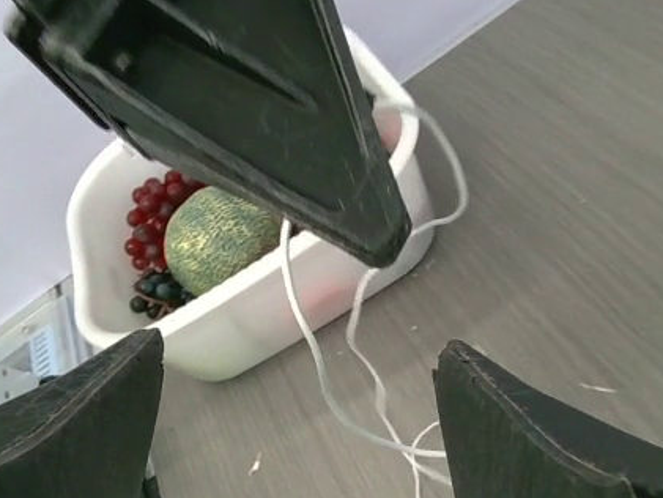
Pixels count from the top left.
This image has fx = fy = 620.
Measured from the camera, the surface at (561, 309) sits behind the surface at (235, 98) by 14.3 inches.
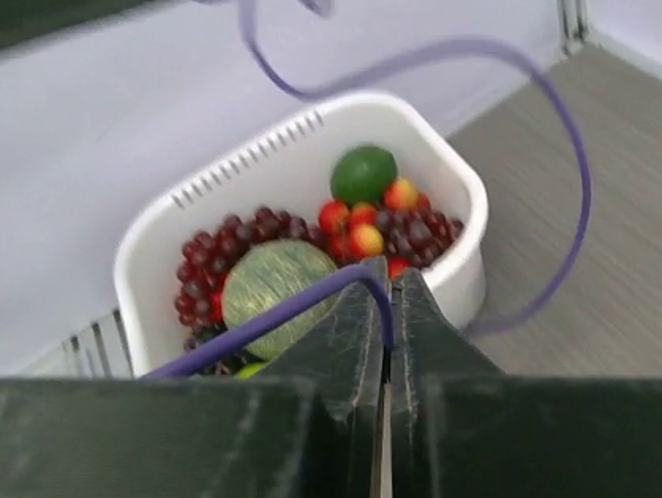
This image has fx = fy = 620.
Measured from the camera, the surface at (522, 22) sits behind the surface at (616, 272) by 8.7 inches.
